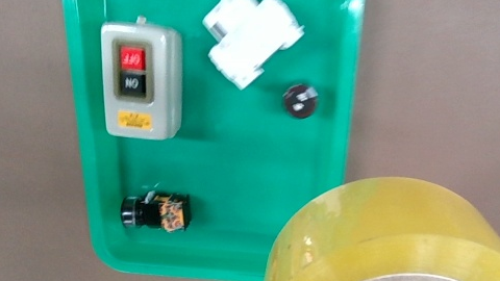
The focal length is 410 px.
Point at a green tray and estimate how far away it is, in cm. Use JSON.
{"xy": [250, 162], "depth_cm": 42.9}
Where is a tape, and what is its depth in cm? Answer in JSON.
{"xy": [375, 232], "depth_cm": 12.6}
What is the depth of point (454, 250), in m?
0.123
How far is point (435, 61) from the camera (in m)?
0.387
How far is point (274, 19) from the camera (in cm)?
34.5
